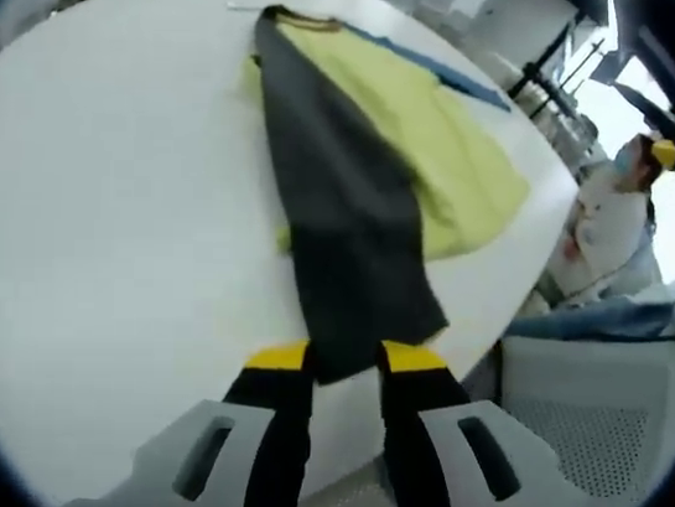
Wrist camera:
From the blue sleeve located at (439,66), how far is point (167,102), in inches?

19.6 inches.

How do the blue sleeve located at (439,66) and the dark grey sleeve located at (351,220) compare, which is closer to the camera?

The dark grey sleeve.

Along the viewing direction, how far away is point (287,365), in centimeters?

9.2 centimeters.

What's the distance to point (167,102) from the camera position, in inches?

6.1 inches.

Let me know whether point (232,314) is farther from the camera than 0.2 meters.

No.

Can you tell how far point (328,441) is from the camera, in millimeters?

108 millimeters.

